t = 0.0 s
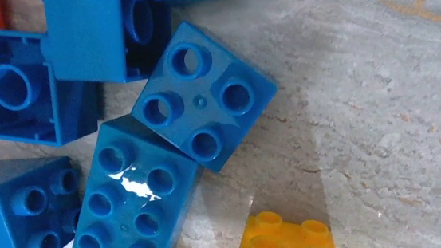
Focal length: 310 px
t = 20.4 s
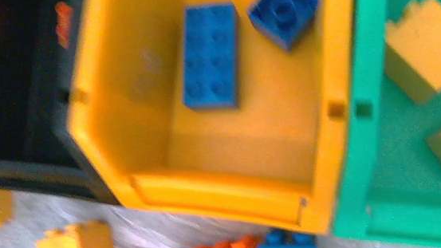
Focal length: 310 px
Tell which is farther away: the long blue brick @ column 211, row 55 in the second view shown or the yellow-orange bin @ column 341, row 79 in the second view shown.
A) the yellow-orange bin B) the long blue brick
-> B) the long blue brick
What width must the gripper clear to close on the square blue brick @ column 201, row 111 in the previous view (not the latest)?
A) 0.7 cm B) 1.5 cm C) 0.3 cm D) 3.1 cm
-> D) 3.1 cm
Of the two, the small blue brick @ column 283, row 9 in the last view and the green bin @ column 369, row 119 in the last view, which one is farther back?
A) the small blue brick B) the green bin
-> A) the small blue brick
